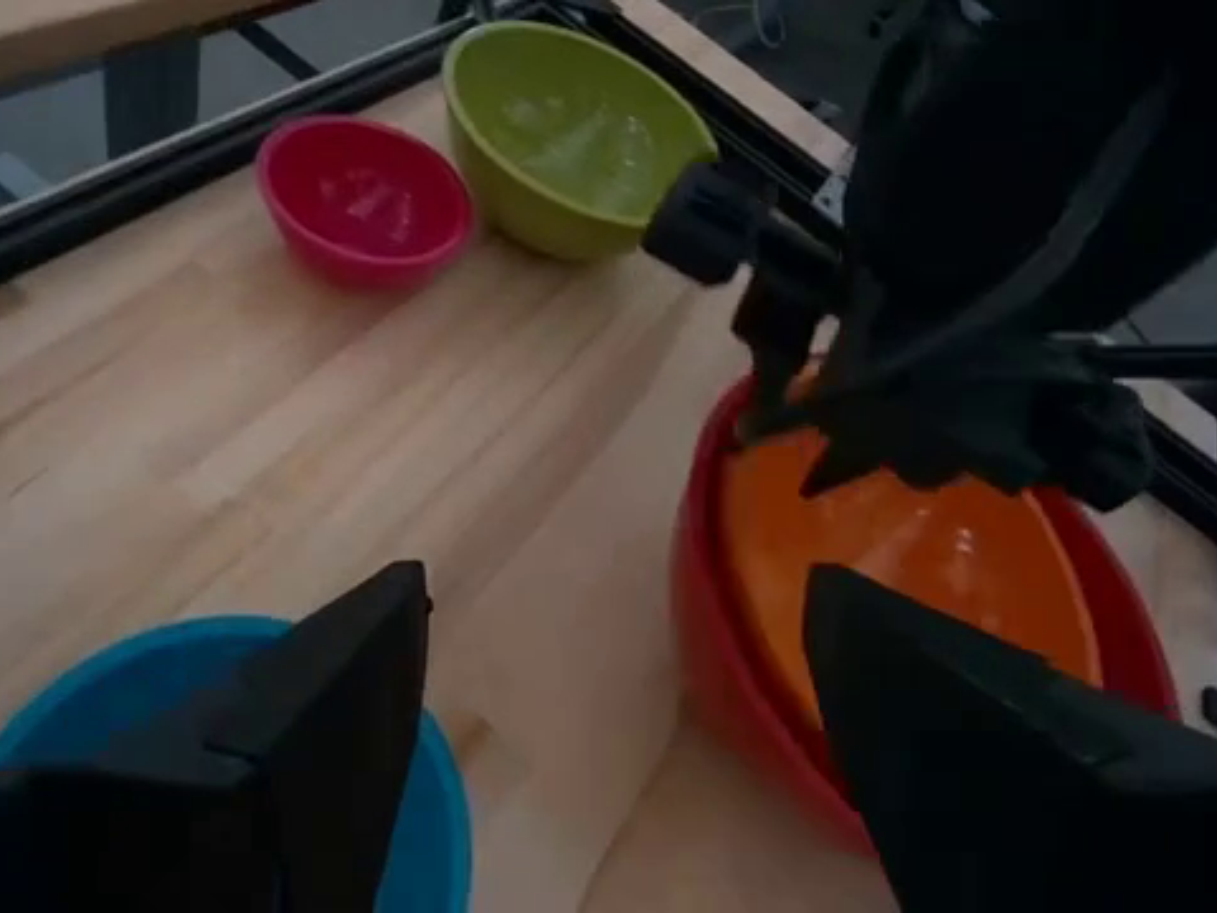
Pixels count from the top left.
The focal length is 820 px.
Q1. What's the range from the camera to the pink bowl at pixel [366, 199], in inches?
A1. About 19.2 inches.

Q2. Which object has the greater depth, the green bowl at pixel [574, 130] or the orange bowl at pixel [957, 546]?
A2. Farther: the green bowl

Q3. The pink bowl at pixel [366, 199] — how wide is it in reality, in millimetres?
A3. Just about 112 millimetres.

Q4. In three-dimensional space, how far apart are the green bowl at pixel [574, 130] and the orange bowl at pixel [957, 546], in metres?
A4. Roughly 0.376 metres in a straight line.

